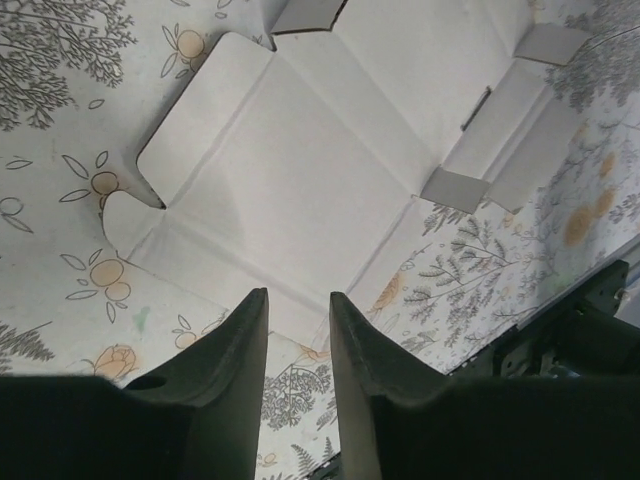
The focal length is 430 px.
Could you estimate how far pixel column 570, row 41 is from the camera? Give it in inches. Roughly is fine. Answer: 10 inches
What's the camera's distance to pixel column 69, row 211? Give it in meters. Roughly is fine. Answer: 0.16 meters
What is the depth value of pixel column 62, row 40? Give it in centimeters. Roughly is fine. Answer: 14 centimeters
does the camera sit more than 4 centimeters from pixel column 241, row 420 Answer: yes
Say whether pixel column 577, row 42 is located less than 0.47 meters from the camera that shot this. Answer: yes
